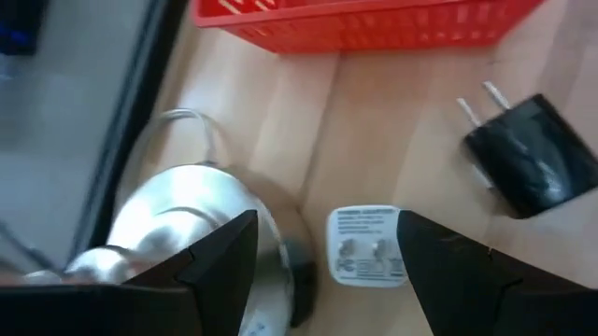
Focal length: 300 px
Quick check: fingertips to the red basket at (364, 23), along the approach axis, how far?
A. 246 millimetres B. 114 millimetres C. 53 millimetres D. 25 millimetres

C

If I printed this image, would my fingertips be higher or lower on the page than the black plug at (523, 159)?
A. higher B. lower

B

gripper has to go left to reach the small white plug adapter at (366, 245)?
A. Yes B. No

B

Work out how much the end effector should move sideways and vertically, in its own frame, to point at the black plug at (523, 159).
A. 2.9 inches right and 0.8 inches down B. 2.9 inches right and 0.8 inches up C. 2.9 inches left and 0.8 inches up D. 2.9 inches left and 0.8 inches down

B

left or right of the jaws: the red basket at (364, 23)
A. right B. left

A

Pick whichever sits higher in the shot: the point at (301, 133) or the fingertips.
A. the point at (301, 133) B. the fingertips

A

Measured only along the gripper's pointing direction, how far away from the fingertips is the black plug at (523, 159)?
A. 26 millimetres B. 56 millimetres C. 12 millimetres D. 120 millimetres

C

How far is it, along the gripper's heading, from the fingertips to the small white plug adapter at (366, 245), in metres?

0.012 metres

